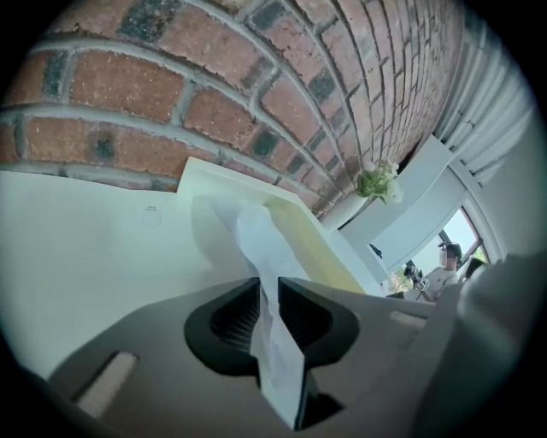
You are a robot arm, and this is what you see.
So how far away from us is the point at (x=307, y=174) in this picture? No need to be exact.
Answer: The depth of the point at (x=307, y=174) is 11 inches.
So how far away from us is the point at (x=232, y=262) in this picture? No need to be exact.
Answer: The depth of the point at (x=232, y=262) is 6 inches.
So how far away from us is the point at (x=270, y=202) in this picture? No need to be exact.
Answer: The depth of the point at (x=270, y=202) is 10 inches.
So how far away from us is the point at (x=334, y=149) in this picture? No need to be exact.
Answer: The depth of the point at (x=334, y=149) is 10 inches.
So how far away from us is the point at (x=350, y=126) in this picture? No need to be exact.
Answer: The depth of the point at (x=350, y=126) is 8 inches.
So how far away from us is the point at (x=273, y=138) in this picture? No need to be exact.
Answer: The depth of the point at (x=273, y=138) is 6 inches.
